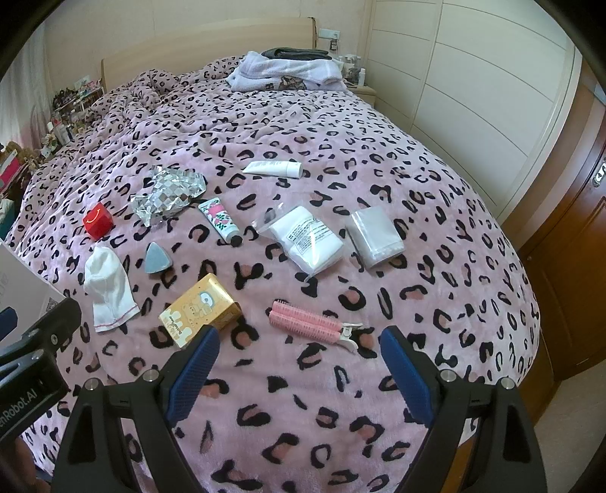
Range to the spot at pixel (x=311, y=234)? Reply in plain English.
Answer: That's 28.9 cm.
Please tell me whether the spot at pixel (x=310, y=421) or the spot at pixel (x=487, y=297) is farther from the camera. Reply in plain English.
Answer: I think the spot at pixel (x=487, y=297).
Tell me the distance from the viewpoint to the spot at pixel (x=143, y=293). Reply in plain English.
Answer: About 26.9 cm from the camera.
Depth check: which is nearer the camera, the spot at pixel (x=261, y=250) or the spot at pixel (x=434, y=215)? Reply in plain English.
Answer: Looks like the spot at pixel (x=261, y=250).
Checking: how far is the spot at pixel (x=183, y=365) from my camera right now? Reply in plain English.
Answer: It's roughly 7.7 cm from the lens.
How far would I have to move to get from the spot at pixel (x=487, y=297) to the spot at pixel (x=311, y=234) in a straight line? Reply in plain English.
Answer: Around 31.6 cm, point to point.
